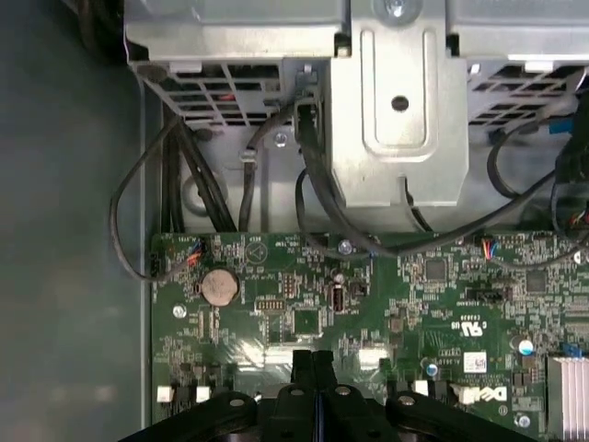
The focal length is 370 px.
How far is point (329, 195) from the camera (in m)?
0.138
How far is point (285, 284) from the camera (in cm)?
20.7
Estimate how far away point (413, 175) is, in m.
0.127
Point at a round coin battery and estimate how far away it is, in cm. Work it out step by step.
Location: (219, 286)
Edges: (206, 300), (232, 274)
Span in the image = √((232 − 206)² + (300 − 274)²) = 37 px
True span ≈ 2.0 cm
Distance = focal length × true span / span in the image = 370 × 2.0 / 37 = 20.0 cm
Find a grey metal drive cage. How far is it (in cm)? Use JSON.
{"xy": [396, 110], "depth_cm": 12.7}
